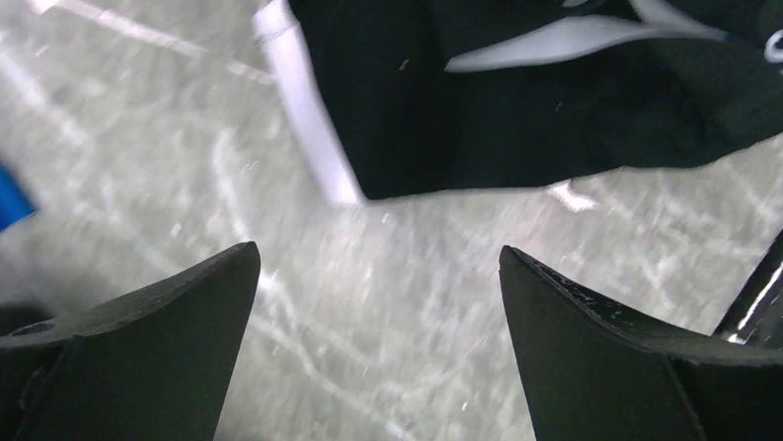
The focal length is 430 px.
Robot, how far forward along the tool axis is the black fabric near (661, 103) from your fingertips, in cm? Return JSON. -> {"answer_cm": 8}
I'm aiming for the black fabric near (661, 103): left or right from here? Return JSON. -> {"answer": "right"}
